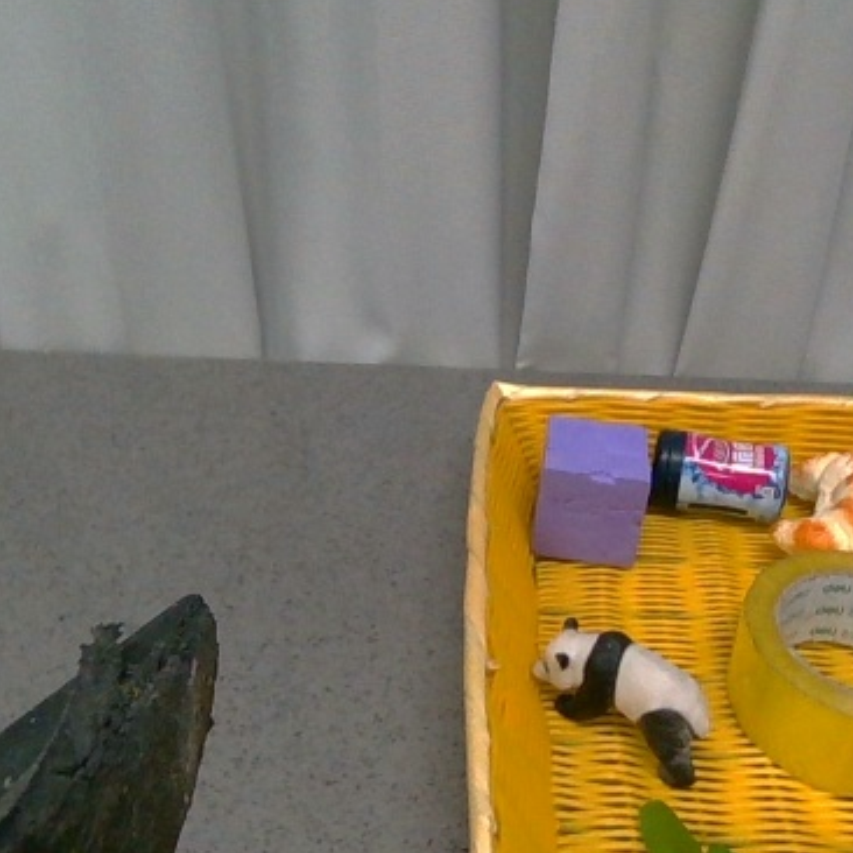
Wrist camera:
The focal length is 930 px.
Is pulling the tape to the right in the photo a way to move it away from the purple block at (x=597, y=469)?
A. no
B. yes
=> B
Would tapping the tape from the right move it closer to the middle of the image?
A. yes
B. no
=> A
